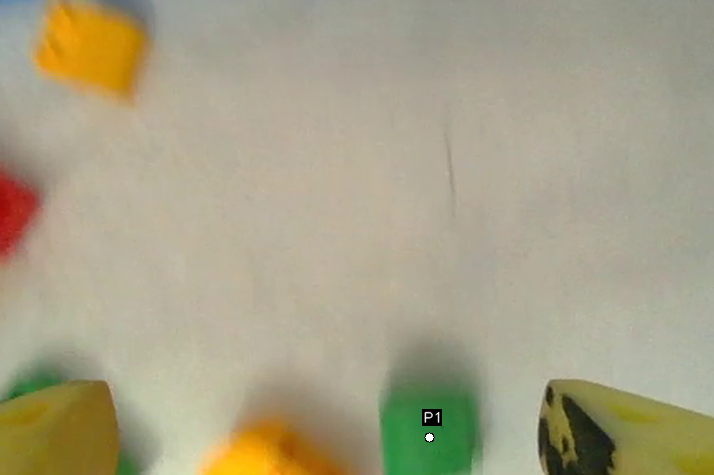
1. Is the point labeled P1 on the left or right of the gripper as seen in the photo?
right
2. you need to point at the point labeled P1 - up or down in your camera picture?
down
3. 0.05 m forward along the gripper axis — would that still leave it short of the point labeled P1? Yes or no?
yes
